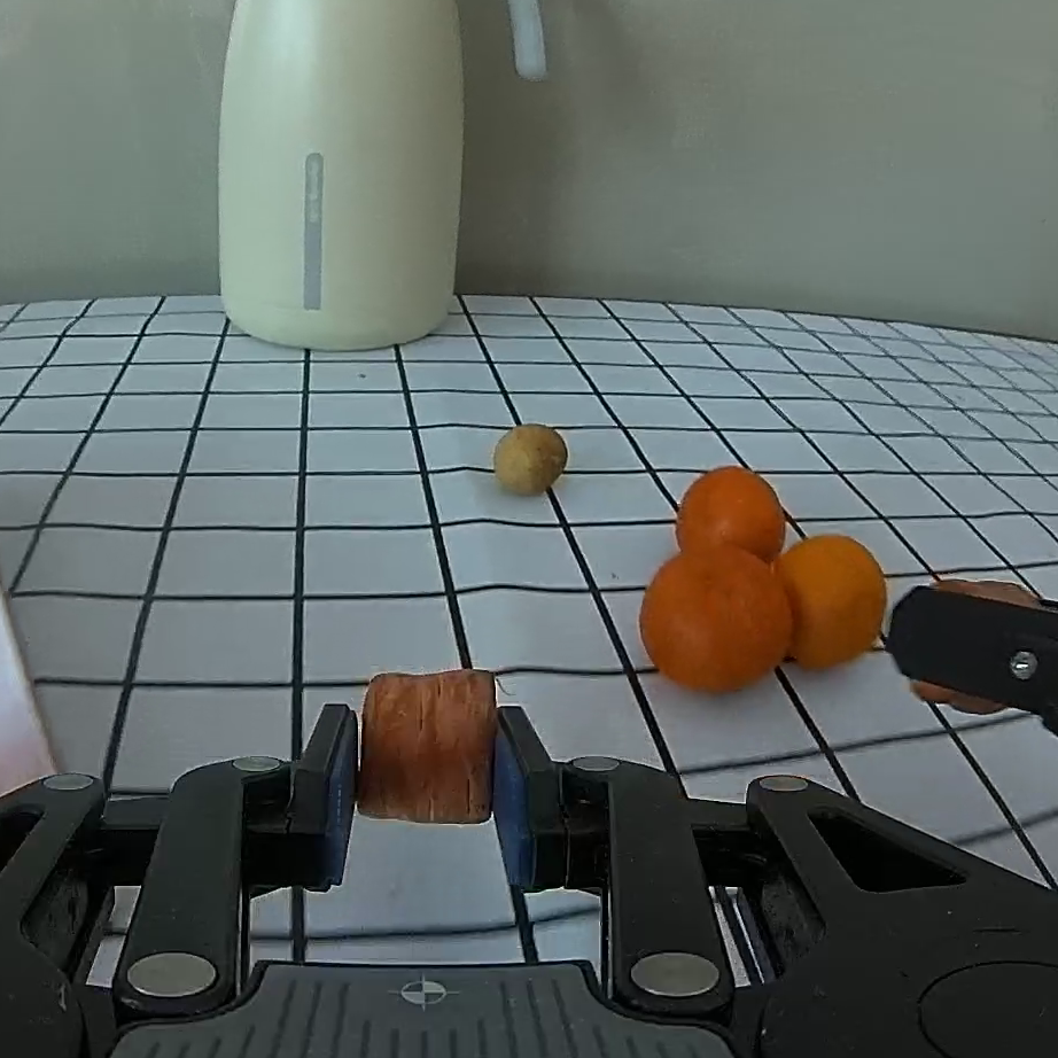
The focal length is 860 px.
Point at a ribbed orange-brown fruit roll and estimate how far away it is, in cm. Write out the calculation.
Pixel: (427, 730)
Opposite edges: (423, 820), (431, 674)
Size in the image = √((431 − 423)² + (820 − 674)²) = 146 px
Physical size ≈ 2.4 cm
Depth = focal length × physical size / size in the image = 860 × 2.4 / 146 = 14.1 cm
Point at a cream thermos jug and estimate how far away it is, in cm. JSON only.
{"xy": [344, 46], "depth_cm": 36.2}
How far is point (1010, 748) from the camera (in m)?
0.207
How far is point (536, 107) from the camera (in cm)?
50.6
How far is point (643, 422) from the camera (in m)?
0.386
